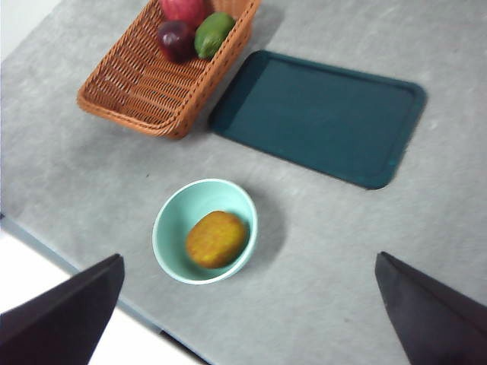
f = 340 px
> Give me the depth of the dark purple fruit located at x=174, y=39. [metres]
Estimated at 0.517m.
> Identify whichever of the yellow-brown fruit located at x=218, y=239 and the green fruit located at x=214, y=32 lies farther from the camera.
Farther: the green fruit
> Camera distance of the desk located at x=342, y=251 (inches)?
Its depth is about 15.1in.
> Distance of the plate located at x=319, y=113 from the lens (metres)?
That's 0.465m.
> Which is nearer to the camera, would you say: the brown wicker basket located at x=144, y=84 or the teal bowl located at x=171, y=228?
It looks like the teal bowl is nearer.
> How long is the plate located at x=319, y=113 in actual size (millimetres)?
It comes to about 268mm.
